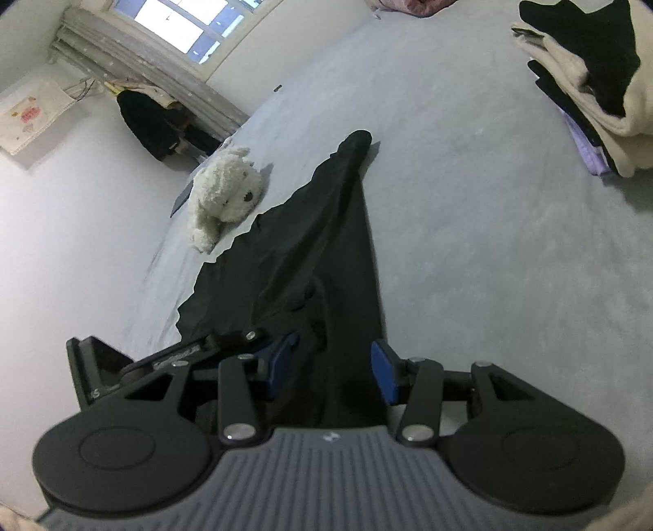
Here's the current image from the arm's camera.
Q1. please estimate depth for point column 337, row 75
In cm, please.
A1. 66.2 cm

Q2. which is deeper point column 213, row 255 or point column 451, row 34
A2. Point column 213, row 255

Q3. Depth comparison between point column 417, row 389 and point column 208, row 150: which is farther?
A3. Point column 208, row 150

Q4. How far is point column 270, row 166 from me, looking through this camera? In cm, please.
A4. 60.6 cm

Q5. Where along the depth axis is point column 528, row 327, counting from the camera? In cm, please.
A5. 13.8 cm

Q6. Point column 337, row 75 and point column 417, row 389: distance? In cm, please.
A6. 78.8 cm

